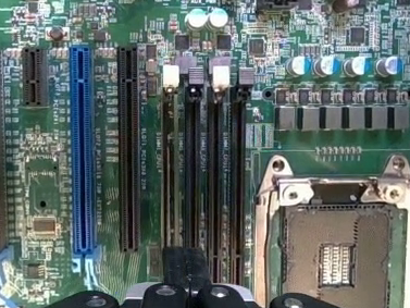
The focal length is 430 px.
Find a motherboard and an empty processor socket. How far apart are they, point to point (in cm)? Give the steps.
Motherboard: pixel (53, 202), depth ≈ 19.8 cm
Empty processor socket: pixel (340, 249), depth ≈ 20.0 cm
Gap in the image plane ≈ 13.6 cm
Depth gap = 20.0 - 19.8 = 0.2 cm
Straight-line distance = √(gap in the image plane² + depth gap²) = √(13.6² + 0.2²) = 13.6 cm
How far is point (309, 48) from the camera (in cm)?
19.4
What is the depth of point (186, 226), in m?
0.197
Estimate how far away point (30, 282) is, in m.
0.201
